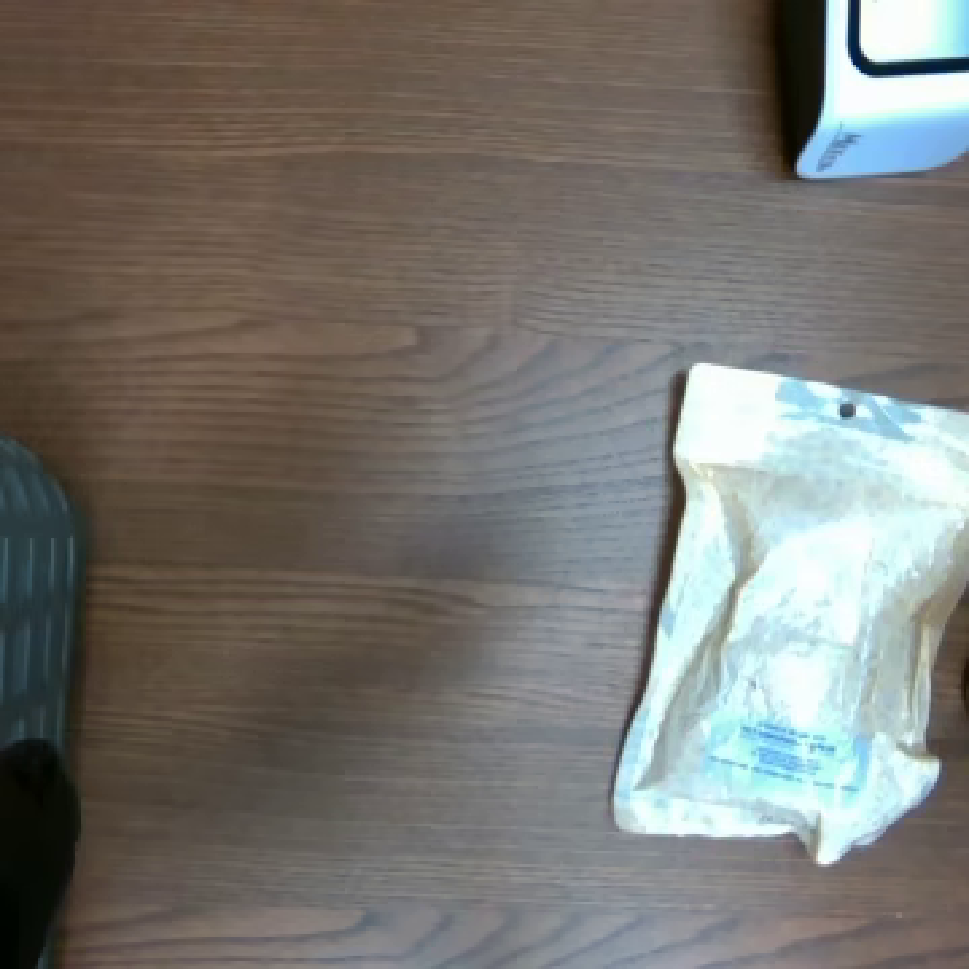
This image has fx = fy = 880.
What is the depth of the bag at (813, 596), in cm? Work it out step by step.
Real size ≈ 22.0 cm
Edges: (766, 835), (854, 392)
Size in the image = √((854 - 766)² + (835 - 392)²) = 452 px
Distance from the camera = focal length · real size / size in the image = 880 · 22.0 / 452 = 42.8 cm
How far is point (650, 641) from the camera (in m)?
0.436
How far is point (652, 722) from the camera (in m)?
0.427
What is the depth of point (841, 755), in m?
0.406
